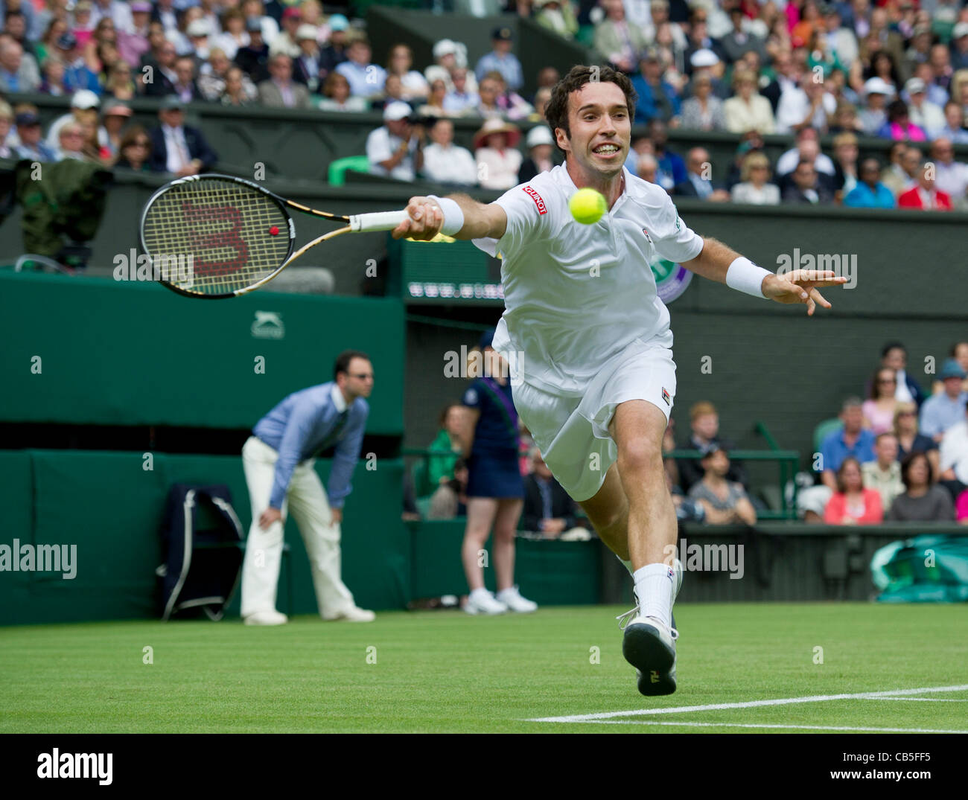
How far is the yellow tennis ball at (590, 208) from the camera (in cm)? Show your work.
Edge pixels: (568, 205), (607, 205)
True size: about 13.4 cm
Apparent size = 607 - 568 = 39 px
Focal length: about 1580 px
Distance = focal length * true size / apparent size = 1580 * 13.4 / 39 = 542.9 cm
